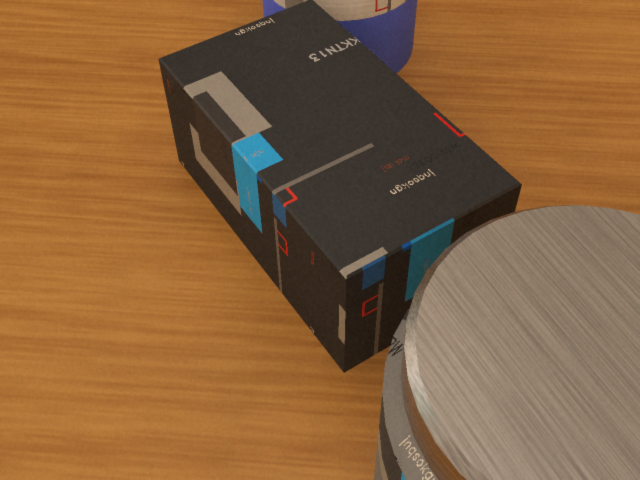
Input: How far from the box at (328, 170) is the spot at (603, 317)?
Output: 0.135 metres
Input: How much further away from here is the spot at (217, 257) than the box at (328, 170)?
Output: 0.050 metres
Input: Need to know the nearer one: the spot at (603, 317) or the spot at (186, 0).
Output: the spot at (603, 317)
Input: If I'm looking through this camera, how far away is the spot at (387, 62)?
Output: 0.392 metres
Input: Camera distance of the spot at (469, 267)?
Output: 0.170 metres
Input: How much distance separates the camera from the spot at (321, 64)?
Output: 0.316 metres
